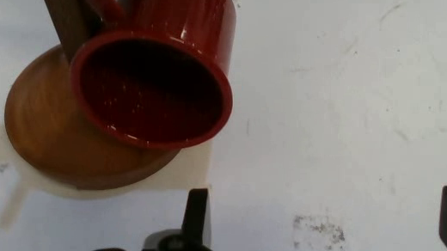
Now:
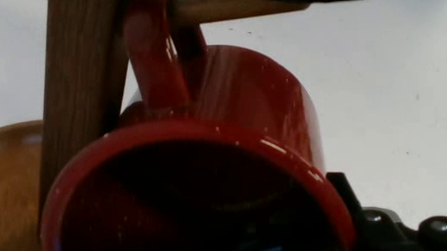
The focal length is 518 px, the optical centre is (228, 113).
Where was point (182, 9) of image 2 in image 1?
out of view
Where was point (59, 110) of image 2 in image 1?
[66, 36]
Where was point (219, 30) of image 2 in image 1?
out of view
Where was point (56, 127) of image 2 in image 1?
[68, 46]
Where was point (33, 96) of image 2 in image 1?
hidden
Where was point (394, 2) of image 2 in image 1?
out of view
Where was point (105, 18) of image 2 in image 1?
out of view
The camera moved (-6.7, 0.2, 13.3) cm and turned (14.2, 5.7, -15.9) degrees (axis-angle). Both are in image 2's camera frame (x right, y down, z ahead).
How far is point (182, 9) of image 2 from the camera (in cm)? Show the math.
In image 1: out of view, so can't triangulate
Depth: about 16.3 cm
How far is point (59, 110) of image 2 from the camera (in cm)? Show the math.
In image 1: (66, 36)
Lens distortion: small
With the camera's turn undone = (66, 36) rotated by (-14.2, -5.7, 15.9) degrees = (21, 114)
Shift in x = 21 - 59 = -38 px
Pixels from centre = 21 - 228 = -207 px
Depth = (focal length * move right - pixels from centre * move ahead) / shift = (518 * (-6.7) - (-207) * 13.3) / (-38) = (-3470.6 - (-2753.1)) / (-38) = -717.5 / (-38) = 18.9 cm
